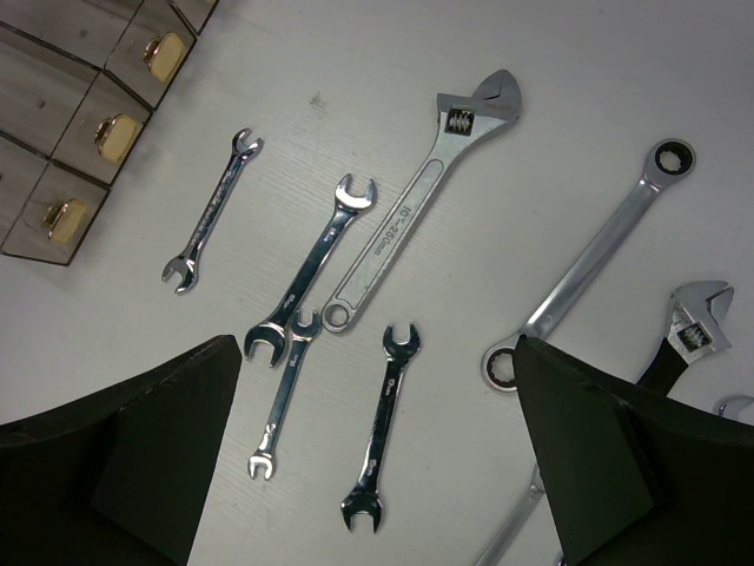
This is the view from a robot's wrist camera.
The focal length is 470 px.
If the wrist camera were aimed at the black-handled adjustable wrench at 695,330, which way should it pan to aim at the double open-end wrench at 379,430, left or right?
Left.
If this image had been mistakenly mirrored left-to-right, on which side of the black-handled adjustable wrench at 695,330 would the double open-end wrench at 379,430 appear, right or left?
Right.
